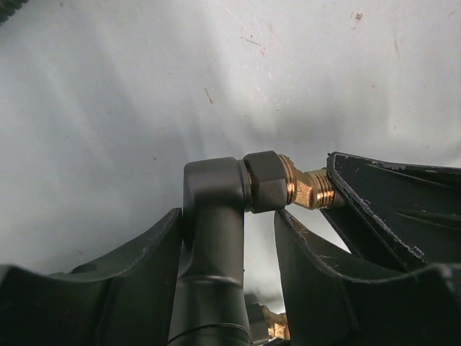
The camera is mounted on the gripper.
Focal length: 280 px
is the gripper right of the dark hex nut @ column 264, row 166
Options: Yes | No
No
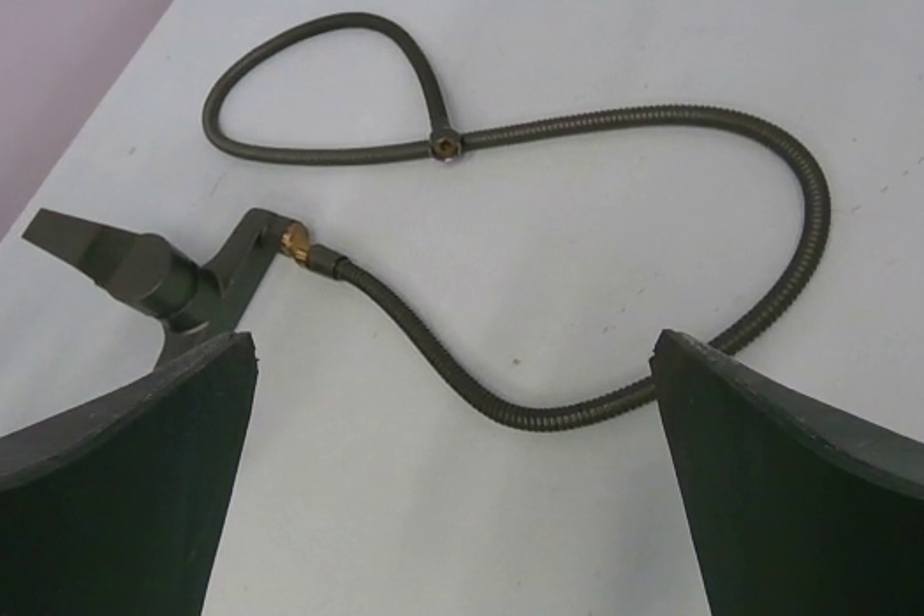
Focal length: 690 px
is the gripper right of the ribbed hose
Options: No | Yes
No
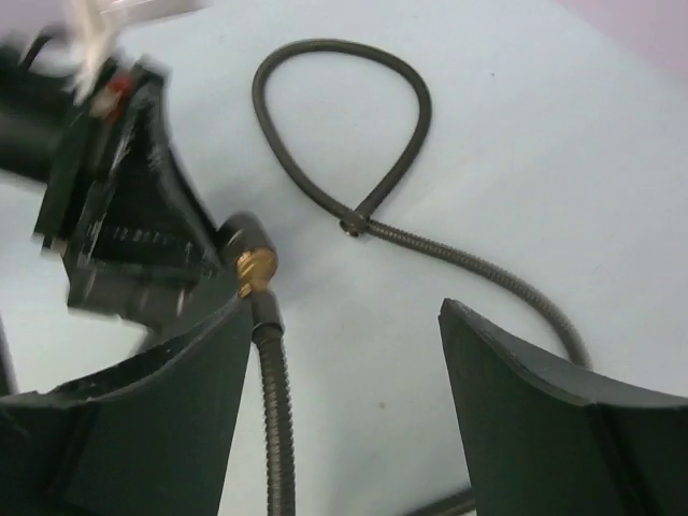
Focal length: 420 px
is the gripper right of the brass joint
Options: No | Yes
Yes
